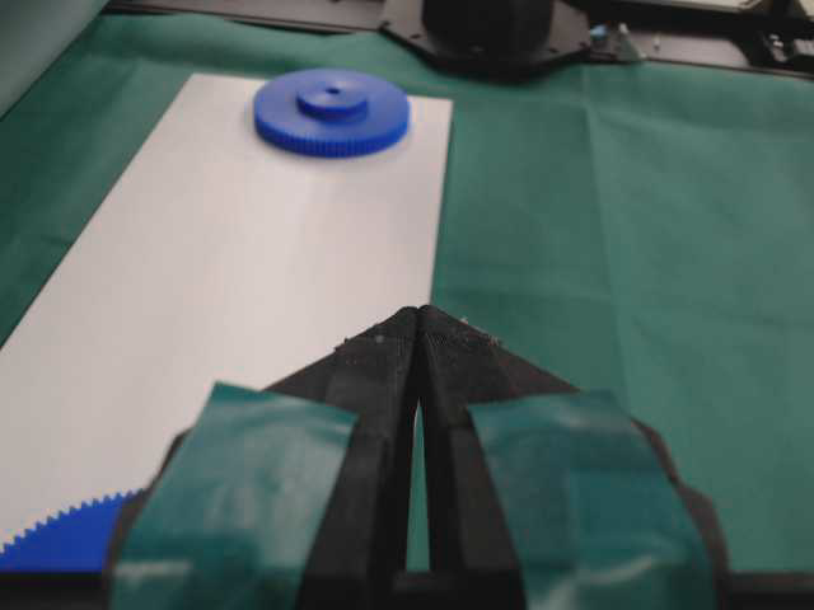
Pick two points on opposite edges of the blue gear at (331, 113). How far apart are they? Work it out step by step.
Real size ≈ 11.9 cm
Opposite edges: (255, 113), (408, 113)
Size in the image = 408 - 255 = 153 px
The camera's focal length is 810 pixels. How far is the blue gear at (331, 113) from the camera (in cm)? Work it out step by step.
Distance from the camera = focal length × real size / size in the image = 810 × 11.9 / 153 = 63.0 cm
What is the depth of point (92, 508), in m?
0.350
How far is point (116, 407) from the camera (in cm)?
39.9
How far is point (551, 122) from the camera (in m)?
0.678
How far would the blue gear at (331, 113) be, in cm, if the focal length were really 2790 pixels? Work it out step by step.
Distance from the camera = focal length × real size / size in the image = 2790 × 11.9 / 153 = 217.0 cm
